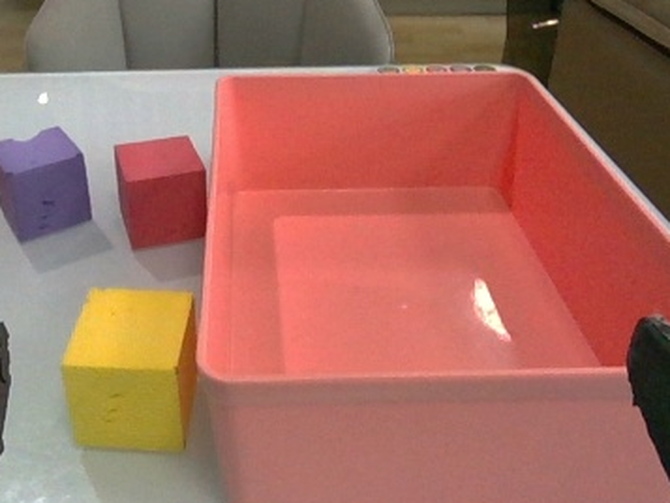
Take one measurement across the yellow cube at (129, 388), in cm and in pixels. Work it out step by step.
Actual size ≈ 8.5 cm
Edge pixels: (129, 289), (129, 449)
Size in pixels = 449 - 289 = 160 px
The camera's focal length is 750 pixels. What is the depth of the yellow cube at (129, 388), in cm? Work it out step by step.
Distance = focal length · actual size / size in pixels = 750 · 8.5 / 160 = 39.8 cm
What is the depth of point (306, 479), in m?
0.344
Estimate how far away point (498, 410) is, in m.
0.315
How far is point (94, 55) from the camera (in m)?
1.026
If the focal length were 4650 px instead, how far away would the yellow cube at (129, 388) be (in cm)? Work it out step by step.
Distance = focal length · actual size / size in pixels = 4650 · 8.5 / 160 = 247.0 cm
